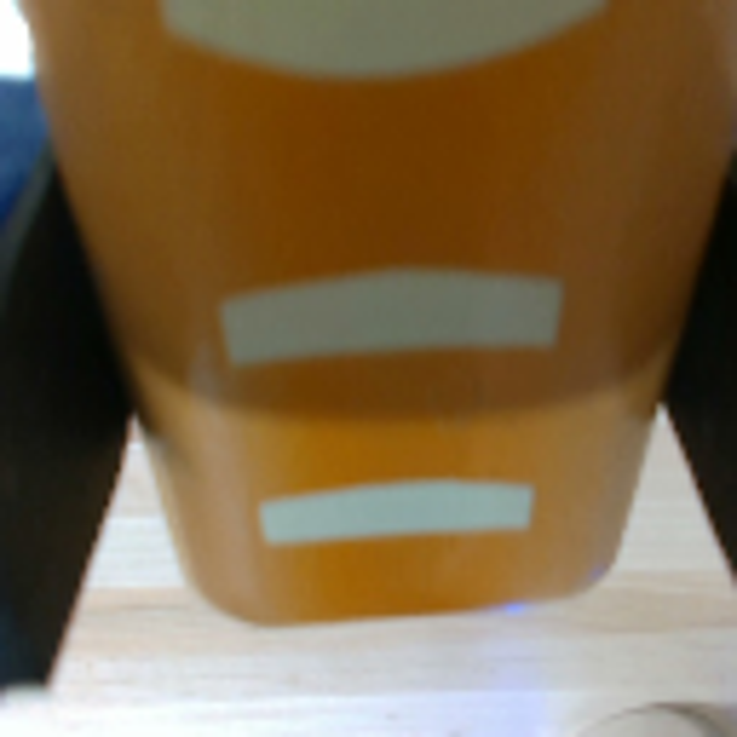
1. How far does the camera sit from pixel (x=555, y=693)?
Around 0.44 m.
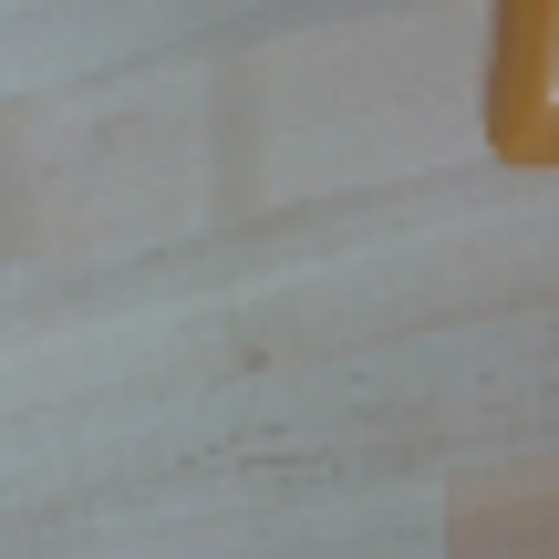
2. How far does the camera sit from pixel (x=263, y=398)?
Around 0.38 m.
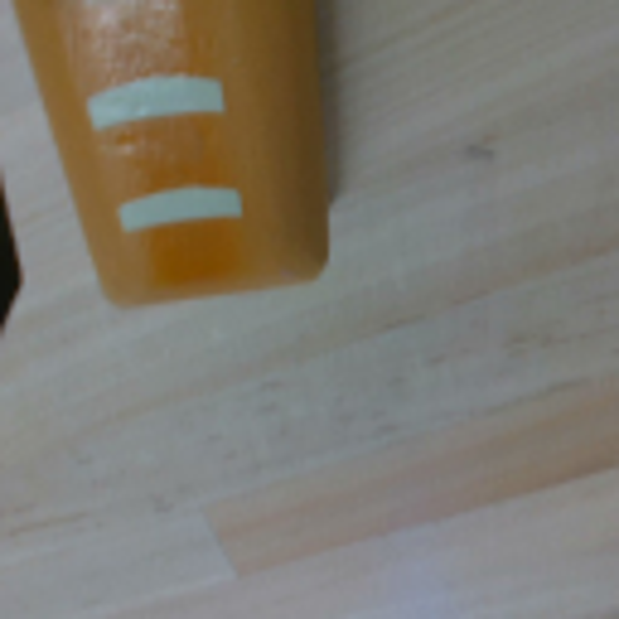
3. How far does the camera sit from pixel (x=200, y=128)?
Around 0.09 m.
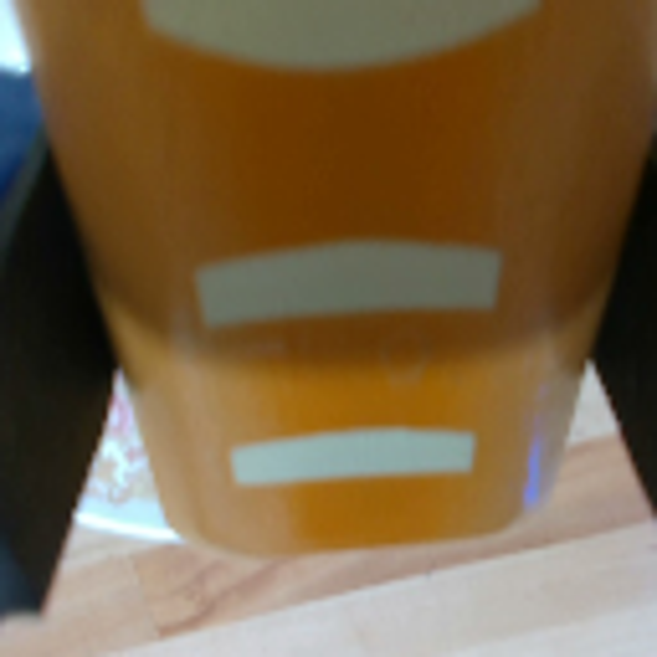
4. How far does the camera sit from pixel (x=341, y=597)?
Around 0.24 m.
